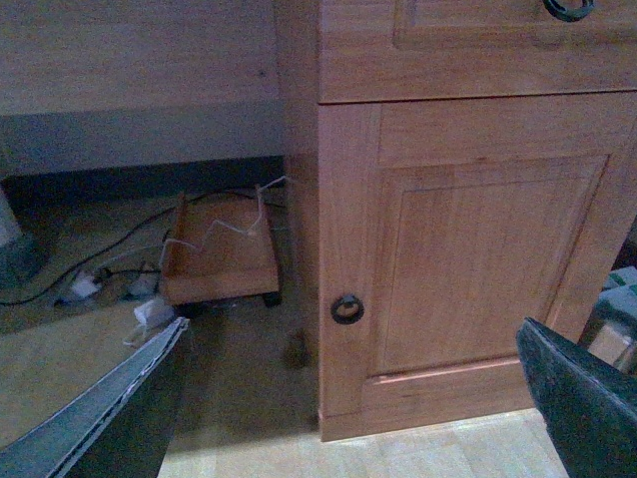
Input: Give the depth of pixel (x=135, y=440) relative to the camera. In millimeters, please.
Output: 75 millimetres
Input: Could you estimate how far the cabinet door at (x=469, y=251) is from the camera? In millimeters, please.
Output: 452 millimetres
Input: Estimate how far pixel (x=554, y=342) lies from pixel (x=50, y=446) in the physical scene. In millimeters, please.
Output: 98 millimetres
